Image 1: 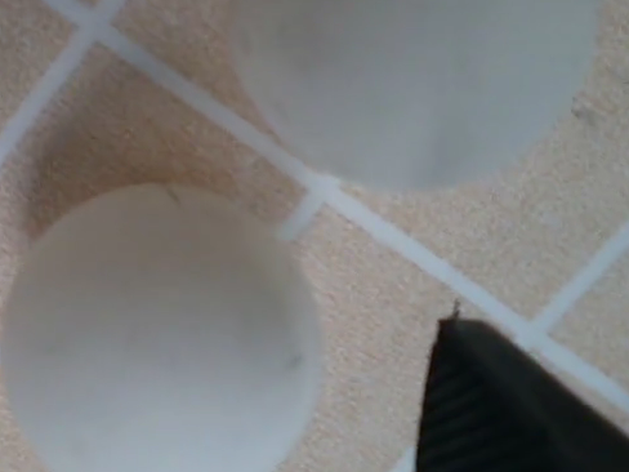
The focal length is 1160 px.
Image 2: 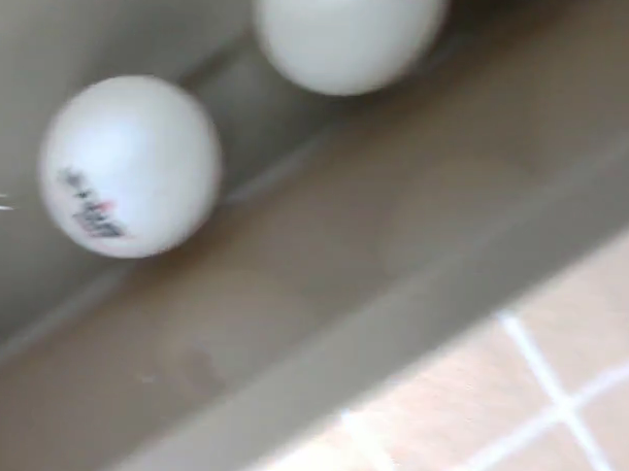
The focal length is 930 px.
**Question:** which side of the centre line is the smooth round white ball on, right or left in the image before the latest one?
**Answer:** left

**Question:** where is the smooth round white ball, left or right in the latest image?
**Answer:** left

